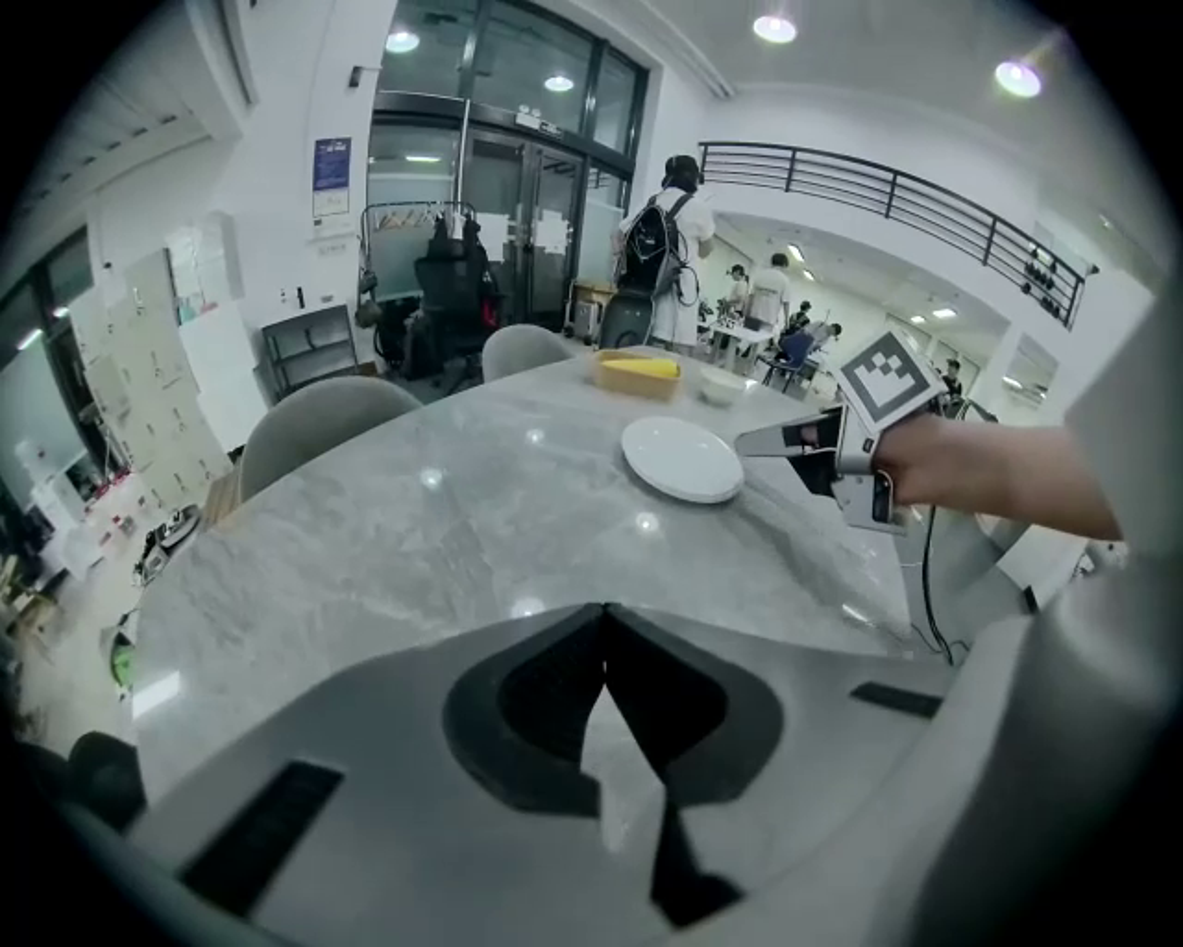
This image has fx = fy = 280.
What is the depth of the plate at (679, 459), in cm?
35.7
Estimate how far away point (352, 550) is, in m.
0.192
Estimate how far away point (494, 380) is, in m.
0.516
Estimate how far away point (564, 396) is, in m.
0.460
